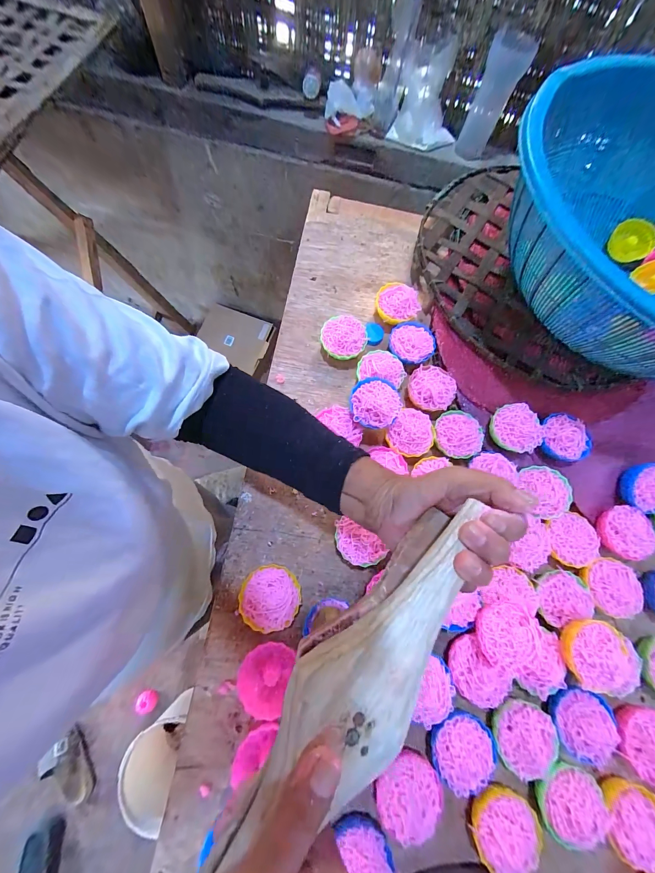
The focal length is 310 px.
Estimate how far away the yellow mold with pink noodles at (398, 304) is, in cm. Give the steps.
Endpoints: (374, 304), (421, 304)
Real size ≈ 6.7 cm
Size in the image = 421 - 374 = 47 px
Distance from the camera = focal length · real size / size in the image = 310 · 6.7 / 47 = 44.2 cm
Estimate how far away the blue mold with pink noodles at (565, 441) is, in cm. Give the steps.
Endpoints: (540, 444), (592, 444)
Real size ≈ 6.6 cm
Size in the image = 592 - 540 = 52 px
Distance from the camera = focal length · real size / size in the image = 310 · 6.6 / 52 = 39.3 cm
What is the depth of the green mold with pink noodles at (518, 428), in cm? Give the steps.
Endpoints: (488, 428), (541, 428)
Real size ≈ 6.7 cm
Size in the image = 541 - 488 = 53 px
Distance from the camera = focal length · real size / size in the image = 310 · 6.7 / 53 = 39.2 cm
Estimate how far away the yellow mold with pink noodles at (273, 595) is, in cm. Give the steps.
Endpoints: (269, 565), (269, 634)
Real size ≈ 7.2 cm
Size in the image = 634 - 565 = 69 px
Distance from the camera = focal length · real size / size in the image = 310 · 7.2 / 69 = 32.3 cm
